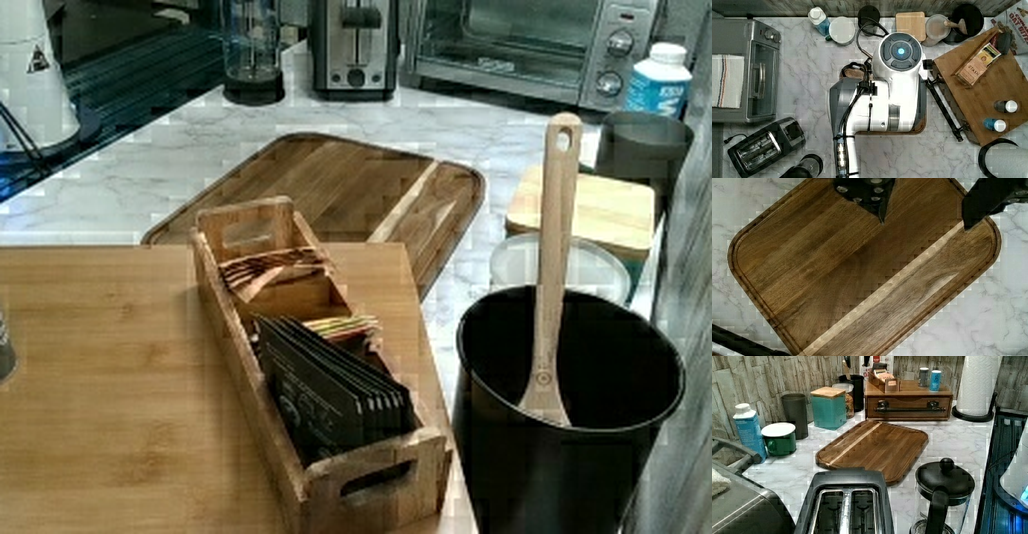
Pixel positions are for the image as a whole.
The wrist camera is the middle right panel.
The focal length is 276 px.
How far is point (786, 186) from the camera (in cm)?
48.6
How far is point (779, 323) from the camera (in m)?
0.447
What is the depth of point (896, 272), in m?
0.457
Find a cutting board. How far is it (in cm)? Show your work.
Position in the image: (857, 285)
Edges: (804, 180), (922, 323)
Size in the image = √((922 - 804)² + (323 - 180)²) = 185 px
Physical size ≈ 31.4 cm
Depth = focal length × physical size / size in the image = 276 × 31.4 / 185 = 46.8 cm
